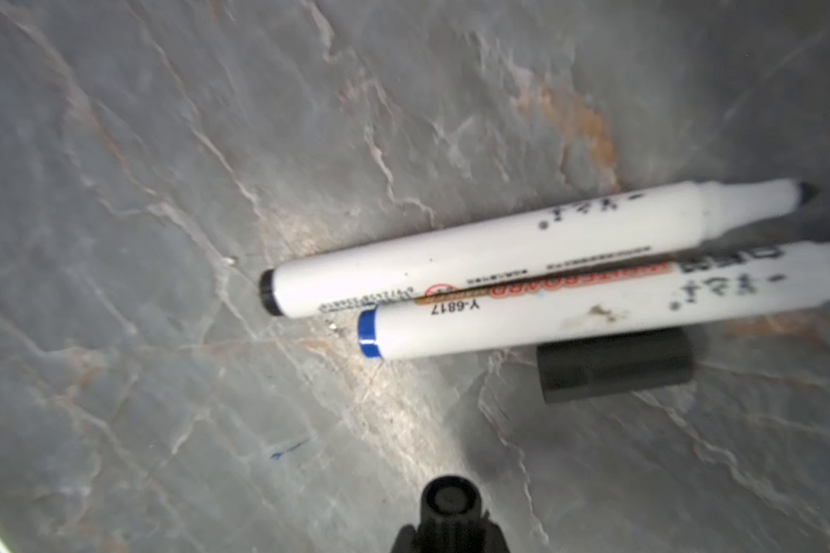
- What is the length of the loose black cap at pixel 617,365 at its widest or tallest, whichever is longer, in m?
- That's around 0.035 m.
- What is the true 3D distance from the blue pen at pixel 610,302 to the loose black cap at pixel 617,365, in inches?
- It's about 0.6 in.
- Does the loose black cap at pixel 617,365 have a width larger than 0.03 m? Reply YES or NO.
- NO
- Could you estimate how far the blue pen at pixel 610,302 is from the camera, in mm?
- Depth: 89 mm.
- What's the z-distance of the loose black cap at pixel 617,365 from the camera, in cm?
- Close to 9.3 cm.
